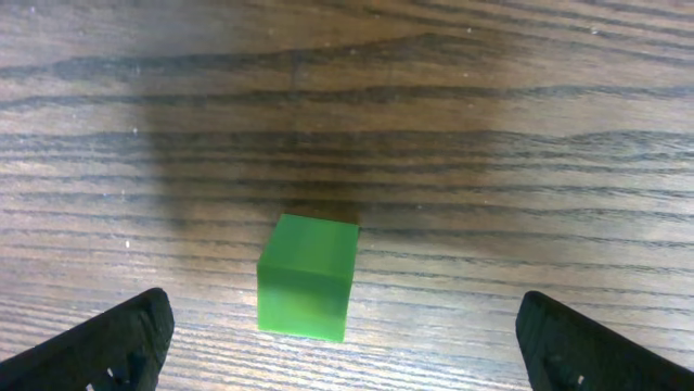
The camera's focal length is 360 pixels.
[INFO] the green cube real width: 2.5 cm.
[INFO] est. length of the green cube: 3.6 cm.
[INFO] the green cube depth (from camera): 9.3 cm.
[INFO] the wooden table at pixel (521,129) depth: 9.7 cm.
